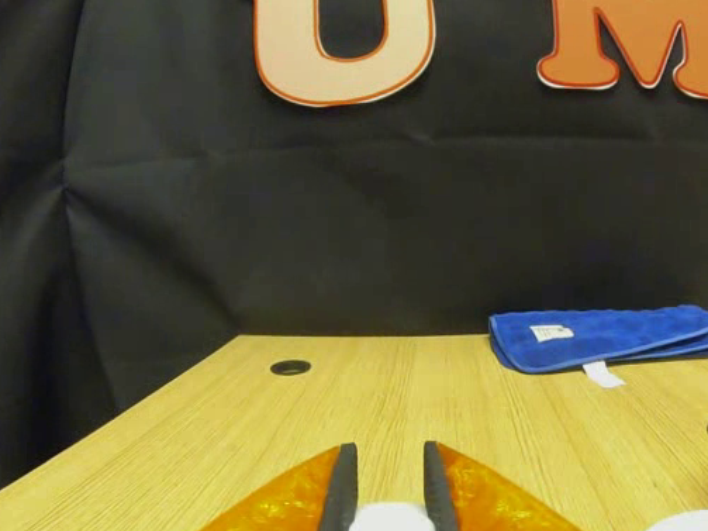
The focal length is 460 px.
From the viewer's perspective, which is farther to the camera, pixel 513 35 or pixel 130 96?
pixel 130 96

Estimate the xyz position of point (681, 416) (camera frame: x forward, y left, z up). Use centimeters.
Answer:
(34.3, -32.8, -17.6)

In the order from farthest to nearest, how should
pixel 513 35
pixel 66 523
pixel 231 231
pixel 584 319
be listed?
1. pixel 231 231
2. pixel 584 319
3. pixel 513 35
4. pixel 66 523

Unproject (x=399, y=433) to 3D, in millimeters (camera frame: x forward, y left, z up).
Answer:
(406, -41, -184)

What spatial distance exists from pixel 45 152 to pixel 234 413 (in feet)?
1.71

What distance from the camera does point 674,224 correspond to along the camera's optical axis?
1.823 ft

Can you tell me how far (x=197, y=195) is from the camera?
0.67m

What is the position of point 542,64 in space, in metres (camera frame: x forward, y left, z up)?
(0.533, -0.260, 0.322)

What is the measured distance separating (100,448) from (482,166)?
0.61m

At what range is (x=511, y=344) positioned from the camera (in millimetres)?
586

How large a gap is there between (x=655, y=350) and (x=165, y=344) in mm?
749

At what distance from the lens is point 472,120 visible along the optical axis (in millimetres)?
581

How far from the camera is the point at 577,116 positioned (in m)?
0.55

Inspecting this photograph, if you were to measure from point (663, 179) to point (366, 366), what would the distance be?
0.53 m

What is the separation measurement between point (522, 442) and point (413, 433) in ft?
0.35

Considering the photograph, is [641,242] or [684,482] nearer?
[684,482]

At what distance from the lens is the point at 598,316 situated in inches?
23.44

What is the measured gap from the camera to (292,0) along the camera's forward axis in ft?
1.87

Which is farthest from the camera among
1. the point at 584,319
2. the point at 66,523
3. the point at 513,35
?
the point at 584,319

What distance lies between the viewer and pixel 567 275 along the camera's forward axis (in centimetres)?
62.3

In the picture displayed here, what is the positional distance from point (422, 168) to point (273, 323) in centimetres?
36.5

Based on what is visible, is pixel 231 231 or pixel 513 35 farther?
pixel 231 231

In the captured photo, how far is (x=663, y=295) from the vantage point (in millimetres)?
592
